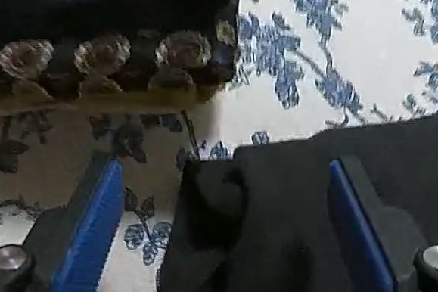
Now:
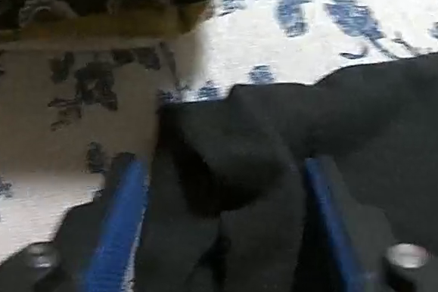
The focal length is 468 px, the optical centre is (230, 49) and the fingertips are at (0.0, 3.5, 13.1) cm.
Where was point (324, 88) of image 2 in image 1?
[318, 143]
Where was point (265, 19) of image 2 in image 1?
[266, 93]
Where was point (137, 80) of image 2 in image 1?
[162, 139]
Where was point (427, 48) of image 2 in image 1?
[398, 117]
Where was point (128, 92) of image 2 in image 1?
[155, 149]
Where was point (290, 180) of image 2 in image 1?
[287, 218]
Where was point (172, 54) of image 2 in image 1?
[191, 120]
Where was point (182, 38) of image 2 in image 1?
[199, 107]
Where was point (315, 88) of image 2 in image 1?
[311, 143]
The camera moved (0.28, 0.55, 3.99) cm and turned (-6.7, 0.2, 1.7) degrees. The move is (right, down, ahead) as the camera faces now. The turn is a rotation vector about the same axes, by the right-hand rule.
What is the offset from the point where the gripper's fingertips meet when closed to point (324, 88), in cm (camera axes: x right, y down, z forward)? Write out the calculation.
In image 1: (318, 143)
Lens distortion: too large to triangulate
Depth by eye ≈ 14.2 cm
Right of the camera = (x - centre x) · depth / focal length = (324 - 230) · 14.2 / 468 = 2.9 cm
Down from the camera = (y - centre y) · depth / focal length = (88 - 49) · 14.2 / 468 = 1.2 cm
From the fingertips = (right, down, depth) - fingertips = (2.9, 1.2, 14.2) - (0.0, 3.5, 13.1) = (2.9, -2.3, 1.1) cm
If I closed now, would that point be between the fingertips? no
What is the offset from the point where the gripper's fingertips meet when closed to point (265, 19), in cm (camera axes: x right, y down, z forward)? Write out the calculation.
In image 1: (266, 93)
Lens distortion: small
With the camera's turn undone = (266, 93) rotated by (6.7, -0.2, -1.7) degrees = (265, 37)
Disparity in y = 37 - 19 = 18 px
Pixels from centre = 37 - 49 = -12 px
Depth = (focal length · move down - pixels from centre · move ahead) / disparity = (468 · 0.55 - (-12) · 3.99) / 18 = (257.4 - (-47.88)) / 18 = 305.28 / 18 = 17.0 cm
Right of the camera = (x - centre x) · depth / focal length = (265 - 230) · 17.0 / 468 = 1.3 cm
Down from the camera = (y - centre y) · depth / focal length = (19 - 49) · 17.0 / 468 = -1.1 cm
From the fingertips = (right, down, depth) - fingertips = (1.3, -1.1, 17.0) - (0.0, 3.5, 13.1) = (1.3, -4.6, 3.9) cm
If I closed now, would that point be between the fingertips? no
